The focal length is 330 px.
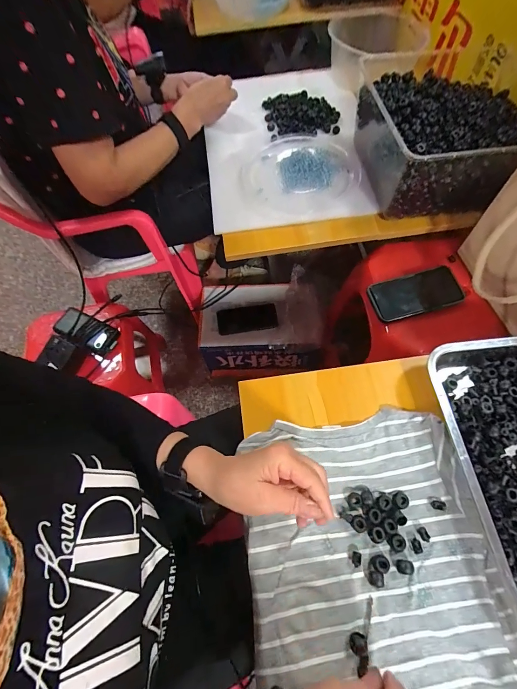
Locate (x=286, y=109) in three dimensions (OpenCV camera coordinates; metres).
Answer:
(0.066, -0.554, 0.768)

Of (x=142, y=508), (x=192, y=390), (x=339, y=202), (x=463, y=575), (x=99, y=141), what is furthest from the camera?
(x=192, y=390)

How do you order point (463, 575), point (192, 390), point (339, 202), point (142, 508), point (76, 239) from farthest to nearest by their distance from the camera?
point (192, 390) → point (76, 239) → point (339, 202) → point (463, 575) → point (142, 508)

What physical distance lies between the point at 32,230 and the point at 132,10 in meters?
1.175

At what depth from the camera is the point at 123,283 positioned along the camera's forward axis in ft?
4.030

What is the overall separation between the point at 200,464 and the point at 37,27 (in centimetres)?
58.5

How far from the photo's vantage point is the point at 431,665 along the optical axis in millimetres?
319

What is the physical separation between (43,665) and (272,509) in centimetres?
18.5

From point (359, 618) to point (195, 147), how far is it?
2.658ft

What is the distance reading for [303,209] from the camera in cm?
66.6

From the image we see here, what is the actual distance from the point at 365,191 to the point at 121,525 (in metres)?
0.722

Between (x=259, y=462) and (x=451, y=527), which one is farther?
(x=451, y=527)

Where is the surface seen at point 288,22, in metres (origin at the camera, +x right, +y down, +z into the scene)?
(0.088, -0.957, 0.966)

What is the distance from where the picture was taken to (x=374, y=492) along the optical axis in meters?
0.387

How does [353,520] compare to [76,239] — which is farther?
[76,239]

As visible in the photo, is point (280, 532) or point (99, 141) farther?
point (99, 141)

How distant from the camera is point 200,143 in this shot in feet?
2.198

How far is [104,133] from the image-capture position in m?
0.524

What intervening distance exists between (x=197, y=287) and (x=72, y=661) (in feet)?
2.741

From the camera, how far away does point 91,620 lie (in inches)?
8.94

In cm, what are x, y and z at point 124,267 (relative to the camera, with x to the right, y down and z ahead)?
(-34.2, -19.7, 83.1)

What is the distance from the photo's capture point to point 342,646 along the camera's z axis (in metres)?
0.327

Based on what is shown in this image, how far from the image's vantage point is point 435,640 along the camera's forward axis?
0.327 m
